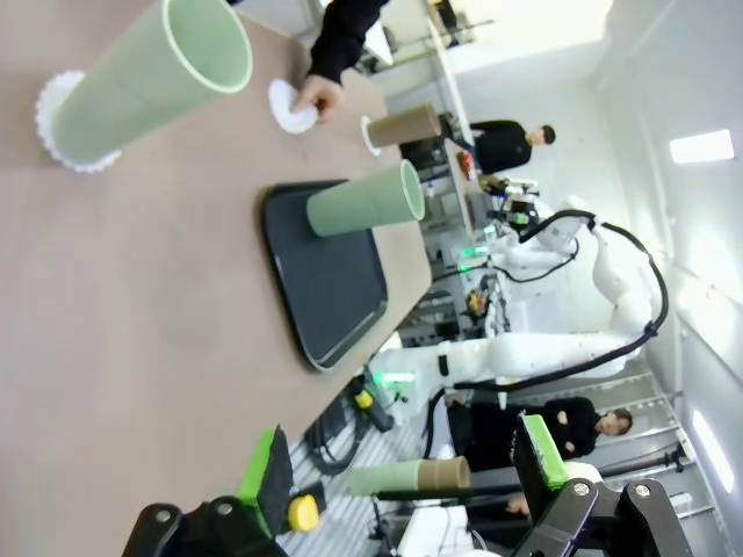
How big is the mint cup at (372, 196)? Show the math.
Physical span ~ 17.4 cm
Edges: (307, 208), (421, 188)
Span in the image = sqrt((421 - 307)**2 + (208 - 188)**2) = 116 px
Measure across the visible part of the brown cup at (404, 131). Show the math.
Physical span ~ 6.9 cm
Edges: (399, 112), (407, 142)
Span in the image = sqrt((407 - 399)**2 + (142 - 112)**2) = 31 px
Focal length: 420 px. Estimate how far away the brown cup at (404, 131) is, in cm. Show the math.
Distance = focal length * physical span / span in the image = 420 * 6.9 / 31 = 93.5 cm
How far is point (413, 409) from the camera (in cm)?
110.4
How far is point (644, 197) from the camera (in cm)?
371.2
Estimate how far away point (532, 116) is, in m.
4.33
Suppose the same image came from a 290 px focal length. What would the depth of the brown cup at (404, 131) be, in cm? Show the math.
Distance = focal length * physical span / span in the image = 290 * 6.9 / 31 = 64.5 cm
